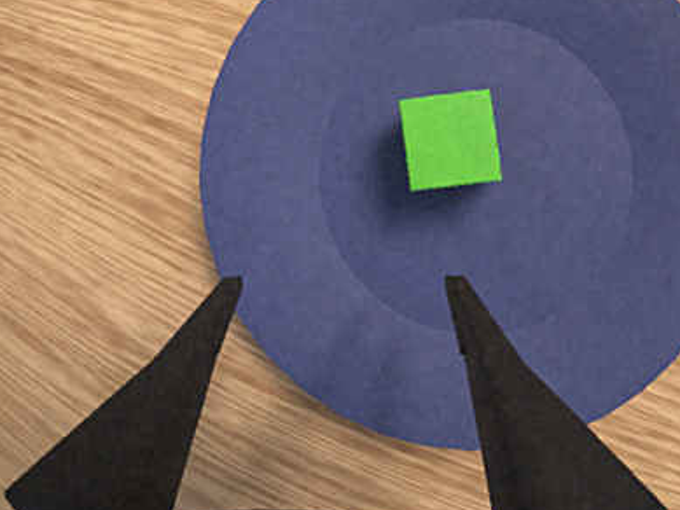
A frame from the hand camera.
What depth does the camera see pixel (506, 248) at? -> 21.1 cm
Need depth of the plate at (539, 243) from the camera. -> 20.8 cm
What's the distance from my viewpoint to pixel (131, 14)? -> 23.3 cm
which of the cube at (450, 140) and pixel (313, 130) does the camera see from farther away -> pixel (313, 130)
Between the plate at (539, 243) and pixel (268, 116), what's the distance? -> 13.3 cm
